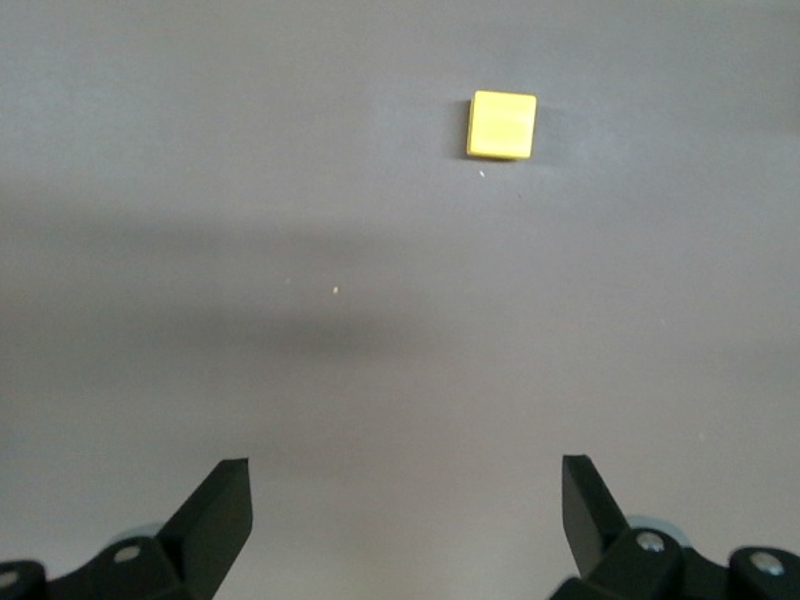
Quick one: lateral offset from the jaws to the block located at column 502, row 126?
Something like 62 millimetres right.
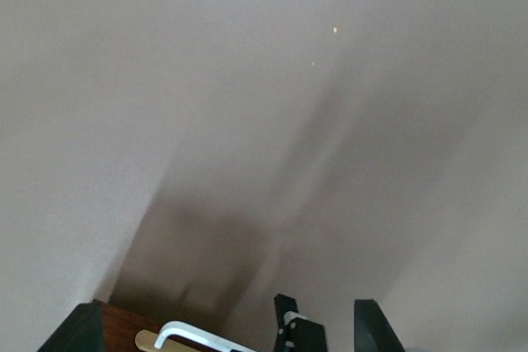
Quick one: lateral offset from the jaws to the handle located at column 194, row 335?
Something like 53 millimetres left.
